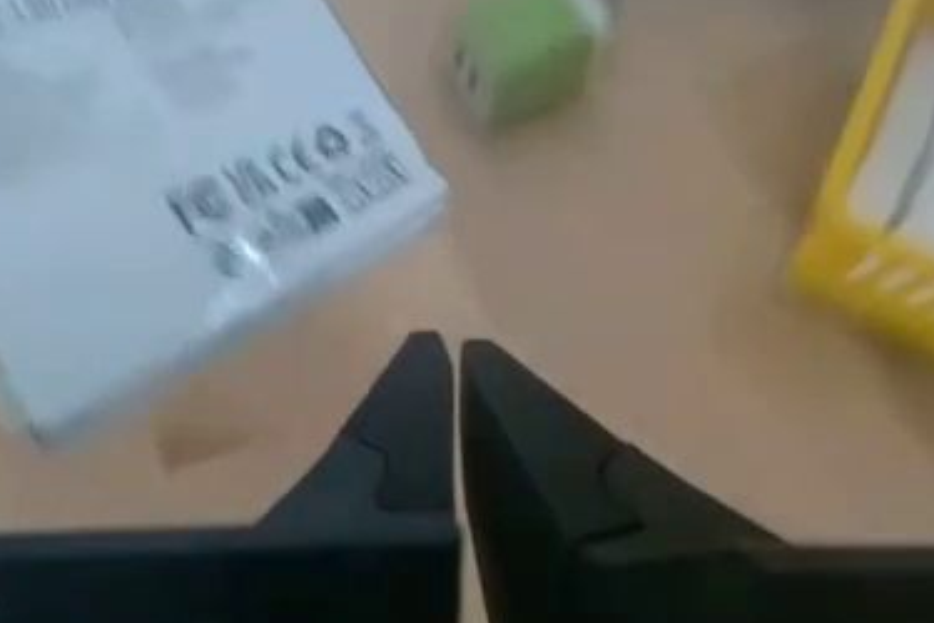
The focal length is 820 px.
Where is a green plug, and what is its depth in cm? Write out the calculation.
Pixel: (534, 18)
Edge pixels: (453, 76), (605, 8)
Size in the image = √((605 − 453)² + (76 − 8)²) = 167 px
Real size ≈ 4.6 cm
Distance from the camera = focal length × real size ÷ size in the image = 820 × 4.6 ÷ 167 = 22.6 cm
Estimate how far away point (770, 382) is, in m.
0.218
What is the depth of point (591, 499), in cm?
6.7
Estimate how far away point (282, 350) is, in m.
0.224
